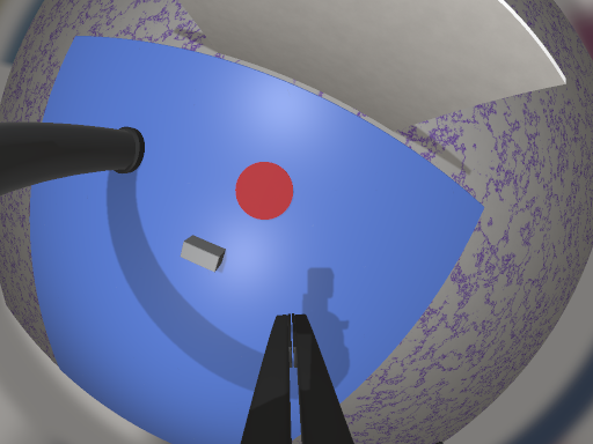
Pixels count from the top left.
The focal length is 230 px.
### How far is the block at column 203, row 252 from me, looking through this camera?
Roughly 353 millimetres.

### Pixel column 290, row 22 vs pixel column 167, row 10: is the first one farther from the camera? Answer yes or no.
no

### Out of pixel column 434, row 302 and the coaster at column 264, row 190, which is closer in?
The coaster at column 264, row 190 is closest.

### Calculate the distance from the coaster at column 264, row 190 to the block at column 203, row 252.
143 millimetres

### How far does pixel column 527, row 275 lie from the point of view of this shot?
About 1412 millimetres.

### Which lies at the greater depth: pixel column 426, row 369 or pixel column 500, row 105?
Pixel column 426, row 369 is further away.

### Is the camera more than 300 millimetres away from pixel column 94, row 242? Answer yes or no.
yes

